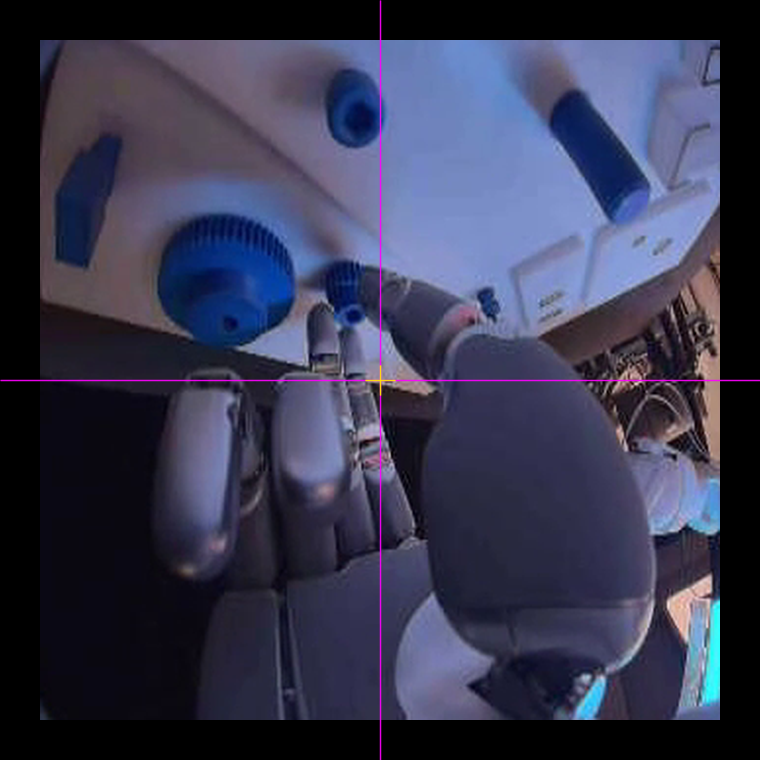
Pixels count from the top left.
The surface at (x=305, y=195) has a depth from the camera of 9.0 centimeters.
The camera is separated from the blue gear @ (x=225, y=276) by 9.3 centimeters.
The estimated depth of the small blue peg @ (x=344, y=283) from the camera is 12.2 centimeters.
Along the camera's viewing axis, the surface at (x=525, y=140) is 7.1 centimeters out.
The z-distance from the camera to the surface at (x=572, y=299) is 20.2 centimeters.
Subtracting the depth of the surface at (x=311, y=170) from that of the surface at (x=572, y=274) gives 8.9 centimeters.
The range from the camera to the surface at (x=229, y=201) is 8.2 centimeters.
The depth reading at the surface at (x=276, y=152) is 7.2 centimeters.
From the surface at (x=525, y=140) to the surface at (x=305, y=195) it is 8.2 centimeters.
